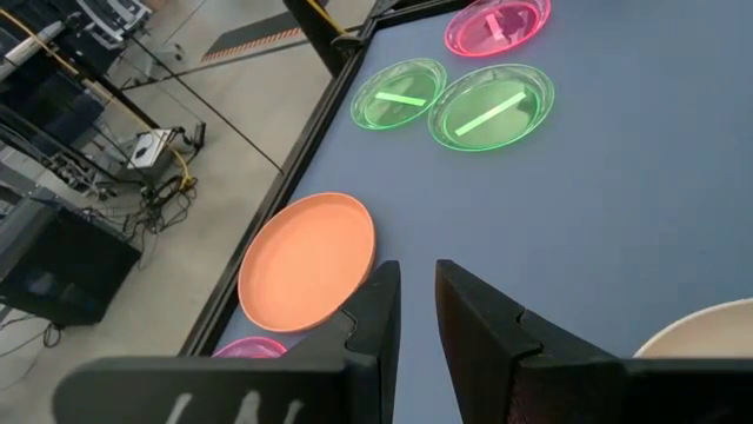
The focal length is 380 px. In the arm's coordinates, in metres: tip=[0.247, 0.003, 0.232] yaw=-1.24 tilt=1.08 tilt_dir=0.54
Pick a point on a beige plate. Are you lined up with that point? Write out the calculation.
Beige plate: at (712, 335)
Going straight down, the gripper lands: below the picture
Offset right in the picture ≈ 0.143 m
Offset up in the picture ≈ 0.043 m
Picture right, in the arm's axes = (cos(yaw), sin(yaw)) = (cos(-1.24), sin(-1.24)) = (0.325, -0.946)
Picture up, in the arm's axes = (-sin(yaw), cos(yaw)) = (0.946, 0.325)
Move = offset right × picture right + offset up × picture up = 0.143 × (0.325, -0.946) + 0.043 × (0.946, 0.325) = (0.087, -0.121) m
New position = tip + move = (0.247, 0.003) + (0.087, -0.121) = (0.334, -0.118) m
Length of the move = √(0.087² + (-0.121)²) = 0.149 m
Lined up (within 0.02 m)? 0.149 ≥ 0.02, so no
